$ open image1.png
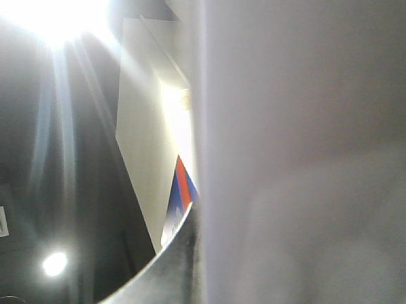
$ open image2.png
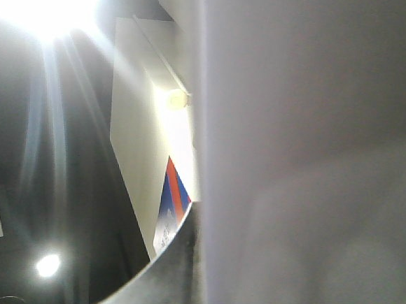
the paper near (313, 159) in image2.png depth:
0.071 m
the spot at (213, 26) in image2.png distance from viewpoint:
0.056 m
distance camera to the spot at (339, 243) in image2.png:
0.077 m
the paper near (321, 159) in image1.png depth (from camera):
0.068 m
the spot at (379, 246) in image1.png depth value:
0.076 m
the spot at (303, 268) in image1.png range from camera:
0.071 m
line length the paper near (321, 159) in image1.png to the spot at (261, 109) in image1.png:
0.017 m
